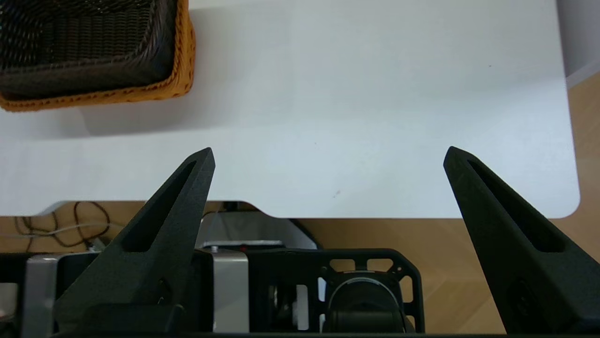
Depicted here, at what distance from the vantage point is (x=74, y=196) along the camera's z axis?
48.7 cm

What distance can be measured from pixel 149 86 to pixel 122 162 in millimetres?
147

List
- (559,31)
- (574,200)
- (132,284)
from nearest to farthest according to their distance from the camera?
(132,284) < (574,200) < (559,31)

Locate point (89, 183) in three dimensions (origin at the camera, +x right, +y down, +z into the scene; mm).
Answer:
(-342, 20, 486)

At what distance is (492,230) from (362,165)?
33.5 centimetres

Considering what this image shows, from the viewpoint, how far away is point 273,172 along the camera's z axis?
44.4cm

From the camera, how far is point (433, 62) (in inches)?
17.19

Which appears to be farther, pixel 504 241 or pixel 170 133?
pixel 170 133

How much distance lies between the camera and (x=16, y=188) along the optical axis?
506 millimetres

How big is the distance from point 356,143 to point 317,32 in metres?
0.189

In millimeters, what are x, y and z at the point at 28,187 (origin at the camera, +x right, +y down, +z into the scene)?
(-454, 28, 502)

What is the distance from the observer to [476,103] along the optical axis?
418 millimetres

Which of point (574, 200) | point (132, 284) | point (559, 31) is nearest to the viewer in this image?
point (132, 284)

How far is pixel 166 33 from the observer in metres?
0.390

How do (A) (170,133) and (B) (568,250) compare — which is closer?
(B) (568,250)

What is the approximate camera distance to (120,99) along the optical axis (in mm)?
427

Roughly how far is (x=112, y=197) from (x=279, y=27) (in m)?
0.378

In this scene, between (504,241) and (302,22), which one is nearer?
(504,241)

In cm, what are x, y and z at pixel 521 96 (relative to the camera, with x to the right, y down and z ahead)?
(30.2, -10.1, 41.0)

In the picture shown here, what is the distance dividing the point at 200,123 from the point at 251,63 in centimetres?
12.4

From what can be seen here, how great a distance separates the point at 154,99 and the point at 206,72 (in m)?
0.090

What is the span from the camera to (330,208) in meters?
0.423

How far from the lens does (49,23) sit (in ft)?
1.798
